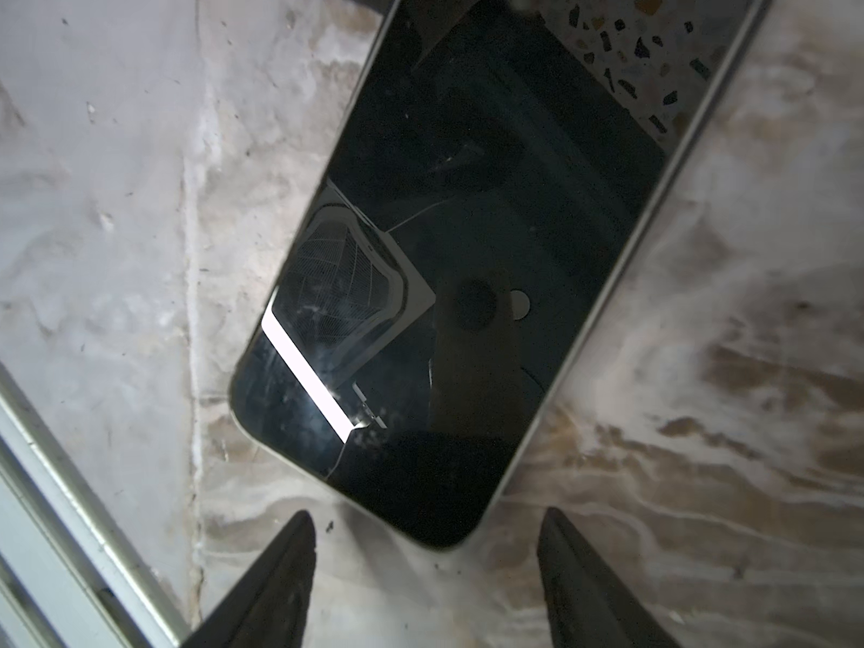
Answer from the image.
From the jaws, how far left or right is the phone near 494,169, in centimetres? right: 1.8
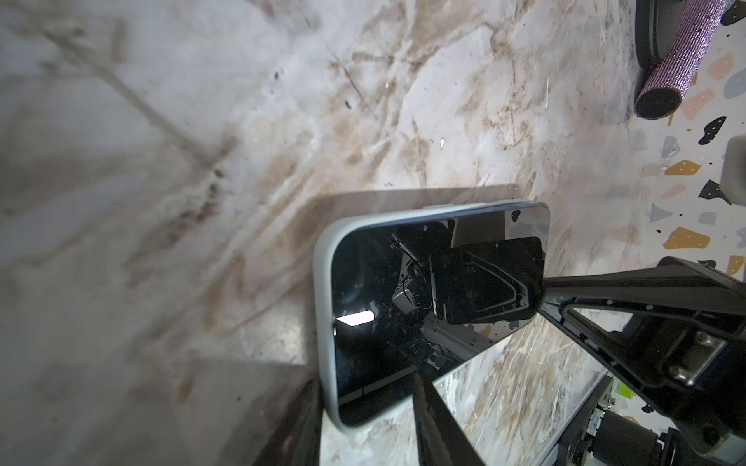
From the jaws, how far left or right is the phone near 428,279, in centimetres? right: 2.7
